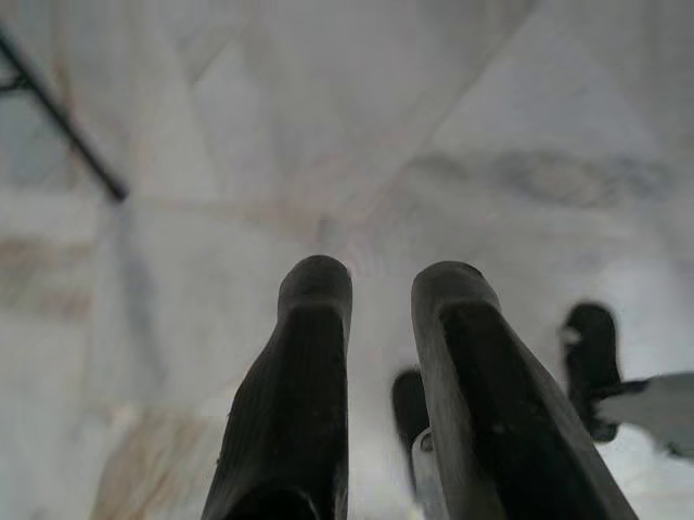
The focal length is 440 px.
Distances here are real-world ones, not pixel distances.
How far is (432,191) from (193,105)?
0.37 metres

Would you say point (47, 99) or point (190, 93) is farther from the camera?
point (190, 93)

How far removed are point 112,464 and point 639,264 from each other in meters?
0.81

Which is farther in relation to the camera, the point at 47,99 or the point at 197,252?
the point at 197,252

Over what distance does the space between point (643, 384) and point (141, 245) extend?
0.65 m

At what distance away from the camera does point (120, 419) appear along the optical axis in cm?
64.2

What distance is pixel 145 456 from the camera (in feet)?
2.10

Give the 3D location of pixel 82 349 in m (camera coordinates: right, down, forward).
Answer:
(-0.393, 0.130, 0.647)

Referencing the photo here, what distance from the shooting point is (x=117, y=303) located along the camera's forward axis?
2.119 feet

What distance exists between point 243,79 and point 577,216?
1.708 ft

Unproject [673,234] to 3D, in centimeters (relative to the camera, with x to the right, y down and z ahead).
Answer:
(45.5, -3.8, 61.5)

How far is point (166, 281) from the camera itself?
643 millimetres

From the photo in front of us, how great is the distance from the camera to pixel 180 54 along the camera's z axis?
658 millimetres

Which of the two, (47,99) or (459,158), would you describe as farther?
(459,158)

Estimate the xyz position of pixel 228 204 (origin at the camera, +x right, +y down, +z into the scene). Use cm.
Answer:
(-17.7, -8.3, 64.2)

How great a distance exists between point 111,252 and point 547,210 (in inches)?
24.95

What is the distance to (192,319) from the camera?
0.64 meters

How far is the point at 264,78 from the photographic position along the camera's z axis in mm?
647

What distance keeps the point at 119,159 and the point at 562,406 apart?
712 millimetres

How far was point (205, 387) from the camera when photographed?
0.64 meters

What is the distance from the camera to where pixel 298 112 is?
642 mm
